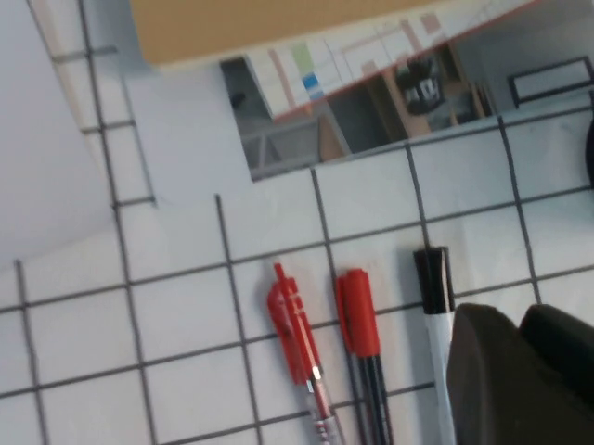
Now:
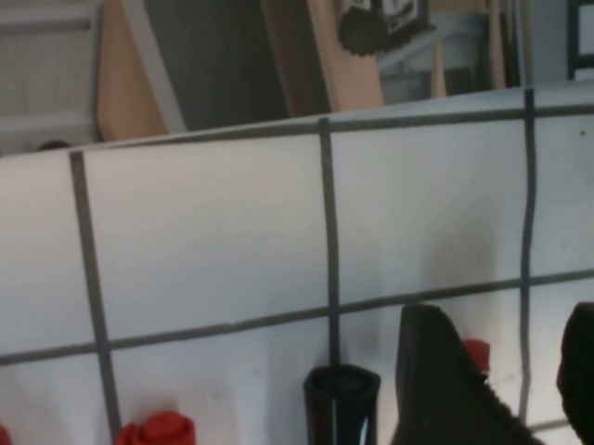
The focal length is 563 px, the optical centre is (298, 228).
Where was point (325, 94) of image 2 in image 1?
[405, 132]
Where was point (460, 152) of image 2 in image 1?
[471, 148]
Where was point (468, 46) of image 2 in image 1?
[465, 103]
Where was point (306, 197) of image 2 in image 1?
[403, 176]
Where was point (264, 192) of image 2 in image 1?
[385, 176]
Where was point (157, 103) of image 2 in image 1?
[339, 147]
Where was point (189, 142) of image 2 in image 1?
[352, 160]
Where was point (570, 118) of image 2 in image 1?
[522, 125]
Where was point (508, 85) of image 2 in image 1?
[486, 116]
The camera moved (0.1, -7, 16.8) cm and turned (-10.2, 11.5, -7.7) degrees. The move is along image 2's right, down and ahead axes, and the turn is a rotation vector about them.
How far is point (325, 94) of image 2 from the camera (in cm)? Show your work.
Same point in image 1: (405, 132)
Lens distortion: small
Corrected for the turn = (405, 132) rotated by (10.2, -11.5, 7.7) degrees = (312, 36)
Shift in y = 36 − 94 = -58 px
Pixels from centre = 36 − 228 = -192 px
Depth = (focal length × move down − pixels from centre × move ahead) ÷ shift = (563 × (-7) − (-192) × 16.8) ÷ (-58) = (-3941 − (-3225.6)) ÷ (-58) = -715.4 ÷ (-58) = 12.3 cm
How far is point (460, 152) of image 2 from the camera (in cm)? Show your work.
Same point in image 1: (471, 148)
Lens distortion: small
Corrected for the turn = (471, 148) rotated by (10.2, -11.5, 7.7) degrees = (373, 64)
Shift in y = 64 − 152 = -88 px
Pixels from centre = 64 − 228 = -164 px
Depth = (focal length × move down − pixels from centre × move ahead) ÷ shift = (563 × (-7) − (-164) × 16.8) ÷ (-88) = (-3941 − (-2755.2)) ÷ (-88) = -1185.8 ÷ (-88) = 13.5 cm
